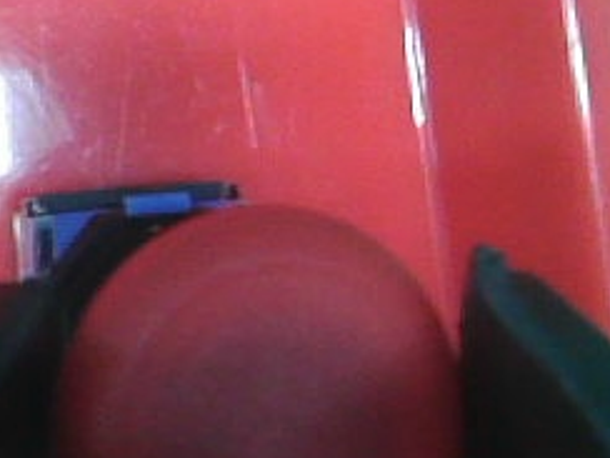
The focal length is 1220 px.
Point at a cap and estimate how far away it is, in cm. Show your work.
Position in the image: (258, 436)
Endpoints: (58, 419), (456, 419)
Size in pixels = 456 - 58 = 398 px
Physical size ≈ 3.6 cm
Distance = focal length · physical size / size in pixels = 1220 · 3.6 / 398 = 11.0 cm
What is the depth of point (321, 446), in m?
0.106
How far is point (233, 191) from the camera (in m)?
0.182
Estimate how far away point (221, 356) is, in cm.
10.7
